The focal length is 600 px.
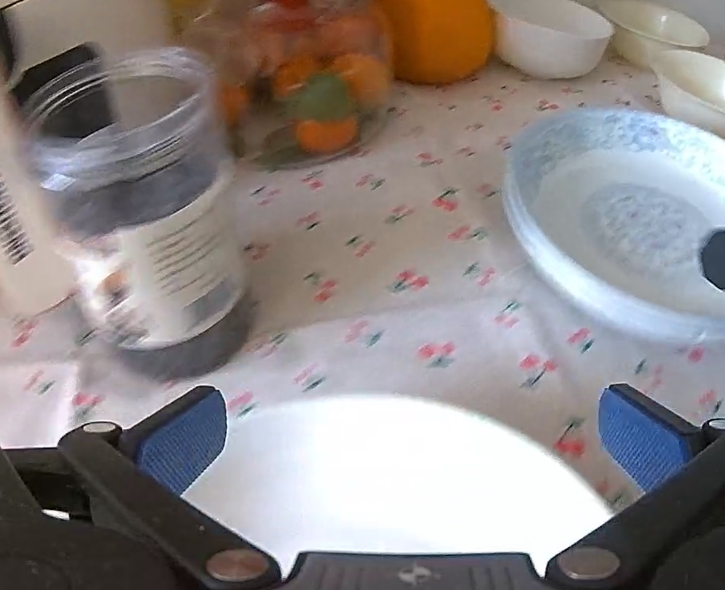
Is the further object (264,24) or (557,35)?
(557,35)

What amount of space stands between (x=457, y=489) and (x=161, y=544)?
0.482 feet

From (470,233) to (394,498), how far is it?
0.153 meters

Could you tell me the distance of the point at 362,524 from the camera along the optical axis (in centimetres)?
20.1

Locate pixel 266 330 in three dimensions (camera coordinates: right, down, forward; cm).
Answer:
(-4.3, 1.6, 26.4)

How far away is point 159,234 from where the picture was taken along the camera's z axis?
0.191m

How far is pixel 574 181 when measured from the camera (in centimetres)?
31.7

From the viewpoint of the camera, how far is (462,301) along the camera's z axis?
0.900 feet

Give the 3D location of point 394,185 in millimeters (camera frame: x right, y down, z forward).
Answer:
(18, -62, 333)

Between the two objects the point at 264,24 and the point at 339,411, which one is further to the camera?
the point at 264,24

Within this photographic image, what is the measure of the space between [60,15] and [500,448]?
0.825ft

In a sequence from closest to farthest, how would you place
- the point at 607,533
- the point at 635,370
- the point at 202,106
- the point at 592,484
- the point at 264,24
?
the point at 607,533, the point at 202,106, the point at 592,484, the point at 635,370, the point at 264,24

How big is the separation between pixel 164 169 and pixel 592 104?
1.165 feet

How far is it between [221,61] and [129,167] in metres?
0.141

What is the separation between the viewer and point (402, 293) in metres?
0.278

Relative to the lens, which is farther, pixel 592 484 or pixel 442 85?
pixel 442 85

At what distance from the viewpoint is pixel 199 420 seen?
0.403 feet

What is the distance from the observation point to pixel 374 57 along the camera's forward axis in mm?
351

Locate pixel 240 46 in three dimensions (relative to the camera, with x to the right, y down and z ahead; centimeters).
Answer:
(-6.6, -12.9, 28.9)

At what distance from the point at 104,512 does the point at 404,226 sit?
0.815 ft

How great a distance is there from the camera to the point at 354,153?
35.3cm

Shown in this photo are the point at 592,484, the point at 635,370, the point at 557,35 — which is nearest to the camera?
the point at 592,484

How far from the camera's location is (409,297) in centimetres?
27.6
